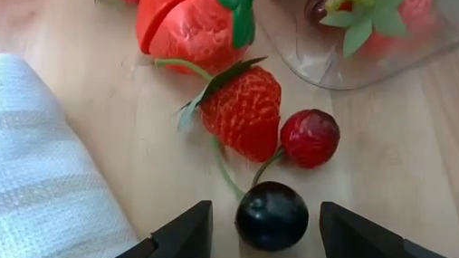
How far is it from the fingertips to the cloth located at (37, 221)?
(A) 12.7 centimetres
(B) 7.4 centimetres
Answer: B
